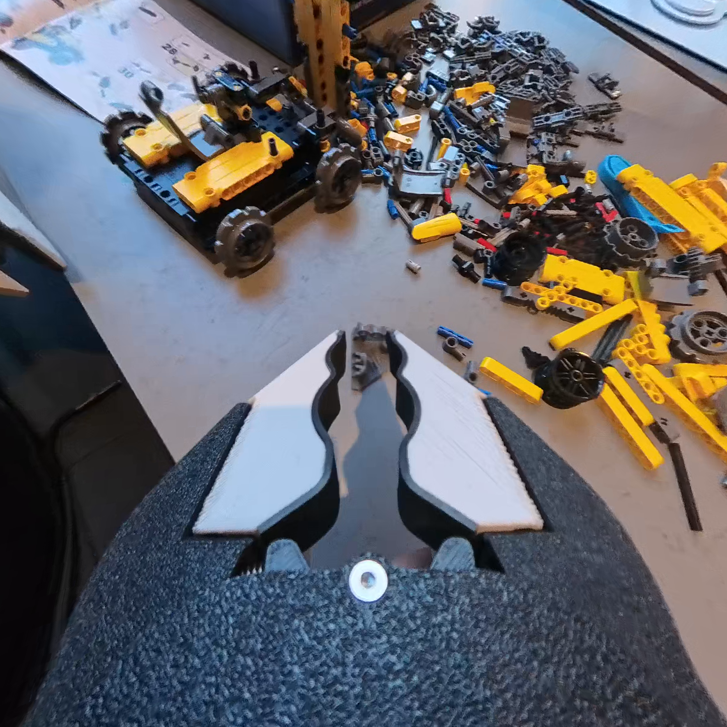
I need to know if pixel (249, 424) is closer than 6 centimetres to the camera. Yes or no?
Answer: No.
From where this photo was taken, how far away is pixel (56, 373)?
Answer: About 27.7 centimetres.
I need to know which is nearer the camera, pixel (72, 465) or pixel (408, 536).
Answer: Pixel (408, 536).
